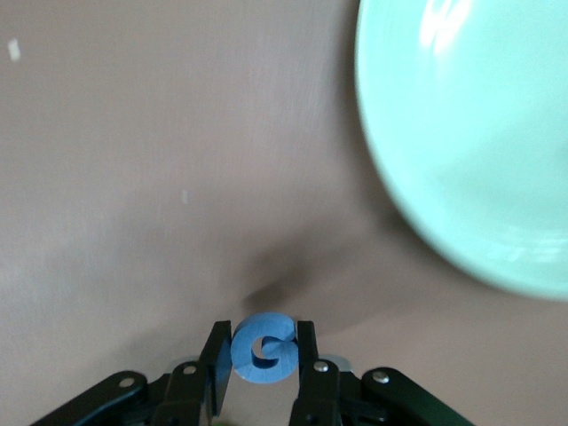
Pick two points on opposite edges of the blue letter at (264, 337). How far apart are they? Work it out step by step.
Physical span ≈ 3.0 cm
Edge pixels: (264, 312), (264, 383)
Apparent span = 383 - 312 = 71 px
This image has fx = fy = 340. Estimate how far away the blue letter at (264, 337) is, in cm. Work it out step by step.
Depth = focal length × physical span / apparent span = 340 × 3.0 / 71 = 14.4 cm
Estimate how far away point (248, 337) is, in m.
0.14
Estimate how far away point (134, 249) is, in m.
0.17
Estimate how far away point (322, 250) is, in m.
0.17
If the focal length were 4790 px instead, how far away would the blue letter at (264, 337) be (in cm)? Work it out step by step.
Depth = focal length × physical span / apparent span = 4790 × 3.0 / 71 = 202.4 cm
